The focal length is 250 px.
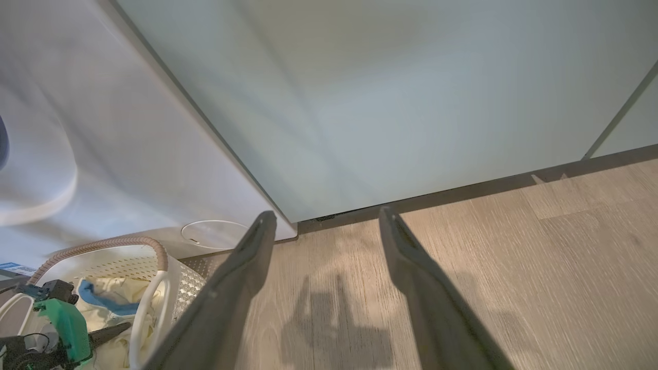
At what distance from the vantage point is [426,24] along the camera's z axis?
0.173 m

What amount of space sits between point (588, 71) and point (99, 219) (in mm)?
586

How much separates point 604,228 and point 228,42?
53.1 centimetres

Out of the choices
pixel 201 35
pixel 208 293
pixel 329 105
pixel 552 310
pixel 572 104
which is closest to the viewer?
pixel 208 293

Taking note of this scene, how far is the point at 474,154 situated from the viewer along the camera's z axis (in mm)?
296

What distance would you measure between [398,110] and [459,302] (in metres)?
0.196

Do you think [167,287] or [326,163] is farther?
[167,287]

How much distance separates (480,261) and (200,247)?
0.450 m

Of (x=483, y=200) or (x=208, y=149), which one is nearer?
(x=208, y=149)

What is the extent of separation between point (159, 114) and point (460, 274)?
0.417m

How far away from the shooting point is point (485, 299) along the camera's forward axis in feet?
1.106

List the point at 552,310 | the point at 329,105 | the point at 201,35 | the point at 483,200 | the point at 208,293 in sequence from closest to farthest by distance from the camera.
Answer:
the point at 208,293
the point at 201,35
the point at 329,105
the point at 552,310
the point at 483,200

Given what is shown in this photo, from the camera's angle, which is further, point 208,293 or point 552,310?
point 552,310

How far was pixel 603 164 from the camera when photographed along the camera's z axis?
394 mm

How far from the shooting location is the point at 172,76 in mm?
189

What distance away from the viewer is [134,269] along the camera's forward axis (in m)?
0.441

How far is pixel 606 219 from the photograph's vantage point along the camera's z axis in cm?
35.3

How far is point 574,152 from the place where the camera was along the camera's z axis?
1.024 ft

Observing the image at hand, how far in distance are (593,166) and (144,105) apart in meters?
0.628

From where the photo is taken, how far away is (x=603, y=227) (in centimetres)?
34.7

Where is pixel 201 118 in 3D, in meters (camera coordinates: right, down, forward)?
(-0.112, -0.058, 0.222)

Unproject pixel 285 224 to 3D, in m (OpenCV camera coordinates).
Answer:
(-0.067, 0.064, 0.398)

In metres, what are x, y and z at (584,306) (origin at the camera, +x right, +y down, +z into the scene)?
(0.327, 0.156, 0.301)
